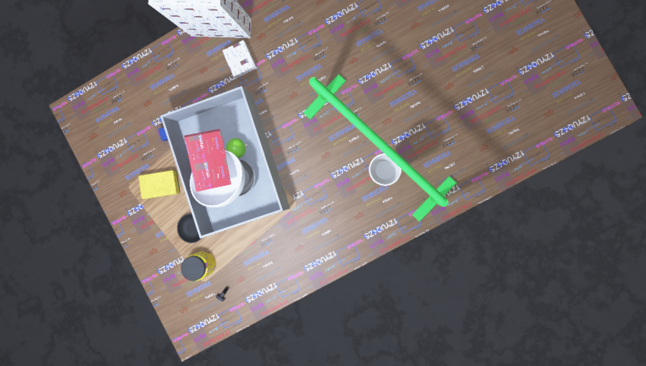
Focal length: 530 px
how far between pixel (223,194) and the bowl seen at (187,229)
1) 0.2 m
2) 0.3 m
1) 0.2 m
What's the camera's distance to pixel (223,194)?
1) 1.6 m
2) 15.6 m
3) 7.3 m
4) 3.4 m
1) 1.6 m
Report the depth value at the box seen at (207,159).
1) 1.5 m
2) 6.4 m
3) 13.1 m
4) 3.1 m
1) 1.5 m
